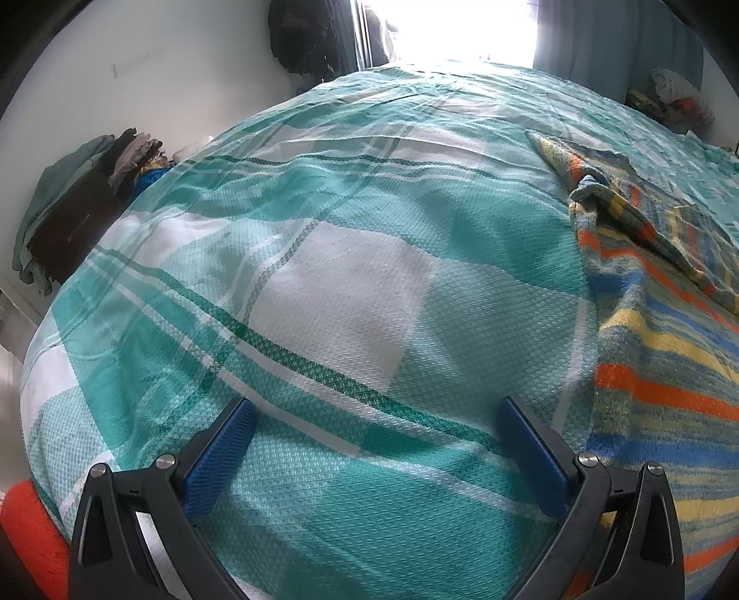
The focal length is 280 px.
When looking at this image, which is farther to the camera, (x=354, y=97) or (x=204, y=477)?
(x=354, y=97)

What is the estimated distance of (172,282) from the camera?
14.2 centimetres

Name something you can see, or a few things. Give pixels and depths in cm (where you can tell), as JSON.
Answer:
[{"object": "teal plaid bedspread", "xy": [342, 286], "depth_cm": 12.3}, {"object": "striped knit garment", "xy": [665, 332]}]

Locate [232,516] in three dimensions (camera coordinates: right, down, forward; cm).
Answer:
(-4.9, 7.0, 7.2)

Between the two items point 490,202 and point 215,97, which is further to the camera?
point 215,97

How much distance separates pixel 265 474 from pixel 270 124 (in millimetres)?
410

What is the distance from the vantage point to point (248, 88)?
139.6cm

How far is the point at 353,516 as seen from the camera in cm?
7.4

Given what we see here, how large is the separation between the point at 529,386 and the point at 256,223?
0.18 m

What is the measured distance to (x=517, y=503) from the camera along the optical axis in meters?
0.07

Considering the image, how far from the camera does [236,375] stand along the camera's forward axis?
10.5 centimetres

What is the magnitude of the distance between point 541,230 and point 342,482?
15.4 cm

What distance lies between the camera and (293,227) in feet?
0.52

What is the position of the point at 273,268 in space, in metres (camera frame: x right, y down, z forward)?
(-0.050, -0.023, 0.135)

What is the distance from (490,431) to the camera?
9.1 cm

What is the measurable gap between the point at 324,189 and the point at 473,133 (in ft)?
0.55

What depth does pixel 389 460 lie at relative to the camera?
0.09 m

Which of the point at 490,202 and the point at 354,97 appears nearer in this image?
the point at 490,202
